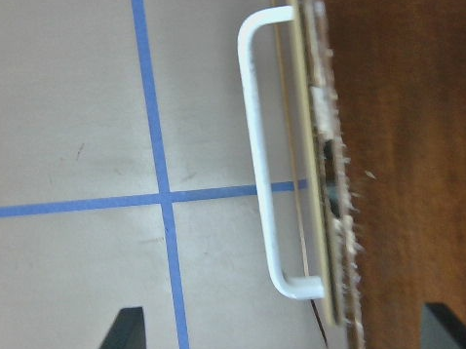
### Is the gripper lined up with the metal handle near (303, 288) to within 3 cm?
no

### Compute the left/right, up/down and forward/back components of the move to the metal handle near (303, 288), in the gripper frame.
2.2 cm right, 3.6 cm down and 10.8 cm forward

